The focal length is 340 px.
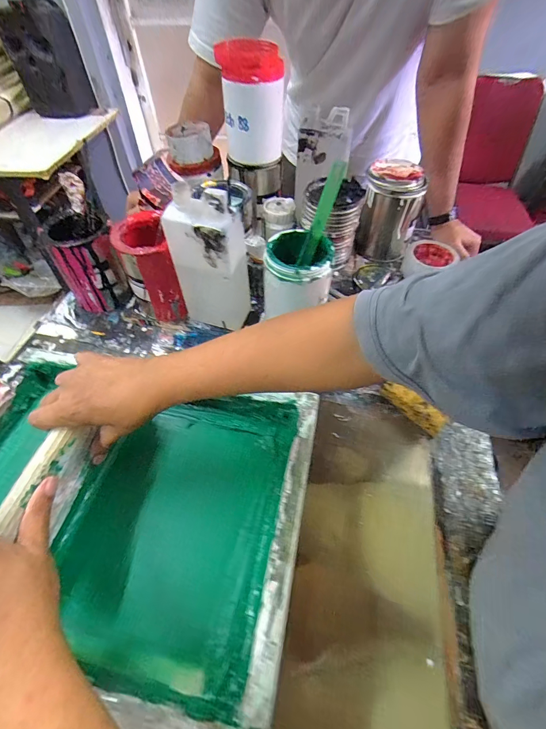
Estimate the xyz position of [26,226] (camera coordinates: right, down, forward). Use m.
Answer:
(-1.008, -0.567, 1.360)

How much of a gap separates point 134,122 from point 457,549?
212.5cm

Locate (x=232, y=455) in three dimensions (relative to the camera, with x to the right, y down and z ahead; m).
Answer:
(-0.054, 0.121, 0.455)

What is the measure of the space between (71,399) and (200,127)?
572 millimetres

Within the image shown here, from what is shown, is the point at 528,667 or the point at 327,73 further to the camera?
the point at 327,73

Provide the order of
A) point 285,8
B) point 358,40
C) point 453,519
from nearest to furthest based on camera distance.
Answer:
point 453,519
point 358,40
point 285,8

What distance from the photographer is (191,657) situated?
1.080 ft

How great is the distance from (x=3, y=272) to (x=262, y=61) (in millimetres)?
1598

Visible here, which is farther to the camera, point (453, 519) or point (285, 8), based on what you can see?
point (285, 8)

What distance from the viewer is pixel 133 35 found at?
4.837ft

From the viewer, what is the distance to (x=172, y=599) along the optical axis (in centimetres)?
35.6

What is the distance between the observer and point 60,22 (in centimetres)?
129.6

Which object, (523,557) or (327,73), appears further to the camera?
(327,73)

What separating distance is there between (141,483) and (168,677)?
0.186 meters

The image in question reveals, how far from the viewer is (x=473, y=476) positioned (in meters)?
0.442

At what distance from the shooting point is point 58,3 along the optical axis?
1.260 meters

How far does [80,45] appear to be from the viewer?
1.381m

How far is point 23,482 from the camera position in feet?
1.047

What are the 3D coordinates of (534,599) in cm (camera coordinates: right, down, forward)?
(17.8, 15.9, 23.5)

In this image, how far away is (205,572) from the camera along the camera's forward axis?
374 mm

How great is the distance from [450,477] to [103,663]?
0.428m

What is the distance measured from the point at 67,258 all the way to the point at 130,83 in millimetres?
1627

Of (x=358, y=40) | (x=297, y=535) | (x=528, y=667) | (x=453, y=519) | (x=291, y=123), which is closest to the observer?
(x=528, y=667)
